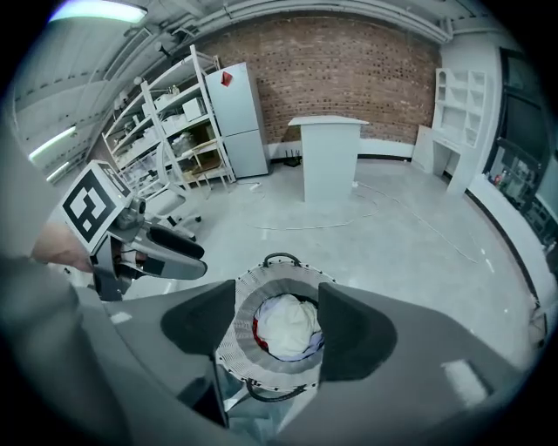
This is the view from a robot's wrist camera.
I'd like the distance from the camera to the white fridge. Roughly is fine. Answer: 1.4 meters.
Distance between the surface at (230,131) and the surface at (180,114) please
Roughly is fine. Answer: 0.8 meters.
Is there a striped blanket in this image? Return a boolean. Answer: False
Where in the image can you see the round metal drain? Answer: I can't find the round metal drain in this picture.
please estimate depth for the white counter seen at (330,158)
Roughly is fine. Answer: 1.0 meters.
